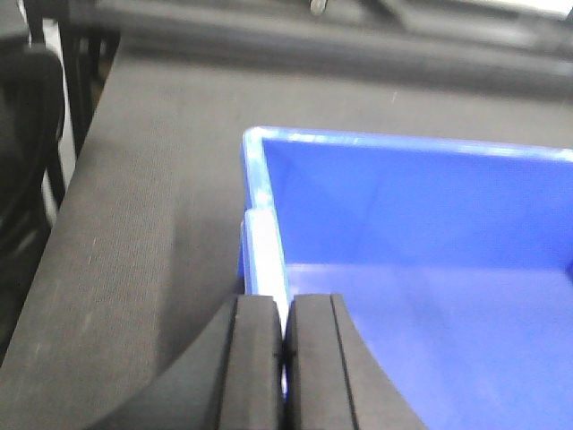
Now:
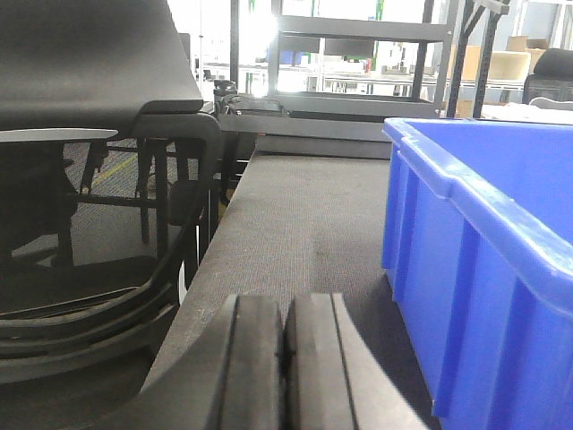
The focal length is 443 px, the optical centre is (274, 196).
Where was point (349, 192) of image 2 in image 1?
[224, 129]
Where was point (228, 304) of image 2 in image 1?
on the gripper
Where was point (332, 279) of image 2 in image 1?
[187, 283]
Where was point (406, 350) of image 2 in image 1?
hidden
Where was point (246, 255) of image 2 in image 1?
[95, 251]
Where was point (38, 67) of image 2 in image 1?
out of view
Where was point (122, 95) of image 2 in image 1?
out of view
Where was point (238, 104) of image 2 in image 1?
out of view
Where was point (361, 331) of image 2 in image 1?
hidden
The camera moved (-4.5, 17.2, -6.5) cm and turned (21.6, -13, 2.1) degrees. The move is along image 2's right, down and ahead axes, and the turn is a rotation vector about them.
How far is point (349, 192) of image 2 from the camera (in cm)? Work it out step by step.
Match in image 1: (224, 129)
Lens distortion: small
Corrected for the turn = (224, 129) rotated by (-21.6, 13, -2.1) degrees = (327, 299)
Shift in y = 299 - 192 = 107 px
Pixels from centre = 299 - 196 = 103 px
Depth = (focal length · move down - pixels from centre · move ahead) / shift = (443 · 17.2 - 103 · (-6.5)) / 107 = (7619.6 - (-669.5)) / 107 = 8289.1 / 107 = 77.5 cm
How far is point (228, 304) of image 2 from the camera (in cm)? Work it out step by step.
Match in image 1: it moves with the camera, so can't triangulate
Depth ≈ 9.8 cm
